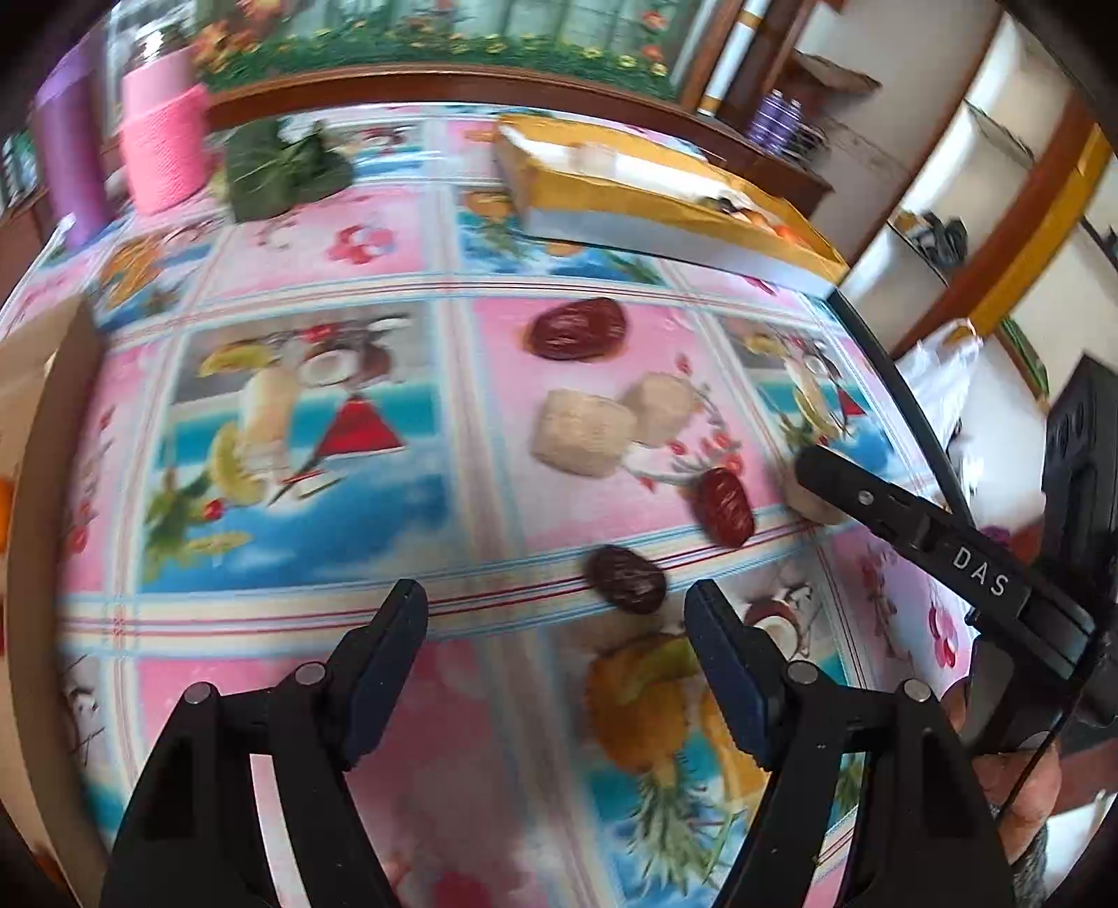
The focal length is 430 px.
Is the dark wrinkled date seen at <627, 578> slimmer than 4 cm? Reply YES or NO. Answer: YES
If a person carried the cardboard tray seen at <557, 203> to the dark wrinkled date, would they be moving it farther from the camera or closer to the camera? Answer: closer
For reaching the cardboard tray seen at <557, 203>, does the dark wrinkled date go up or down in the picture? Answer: up
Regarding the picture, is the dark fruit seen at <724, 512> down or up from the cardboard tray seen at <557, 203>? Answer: down
